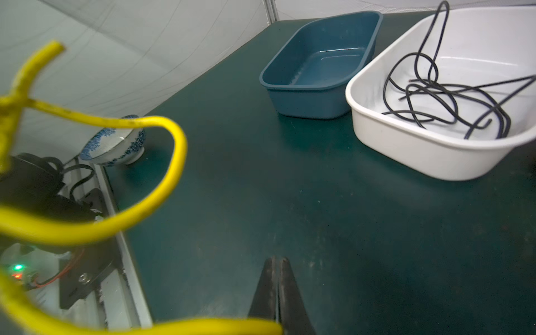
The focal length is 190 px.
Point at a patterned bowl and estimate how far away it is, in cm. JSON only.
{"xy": [105, 155], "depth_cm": 33.5}
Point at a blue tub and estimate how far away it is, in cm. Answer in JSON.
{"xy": [306, 76], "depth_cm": 40.4}
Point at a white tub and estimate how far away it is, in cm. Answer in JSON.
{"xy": [488, 45], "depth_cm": 26.2}
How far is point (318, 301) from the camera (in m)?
0.164
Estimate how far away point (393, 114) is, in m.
0.269
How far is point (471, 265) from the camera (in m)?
0.150
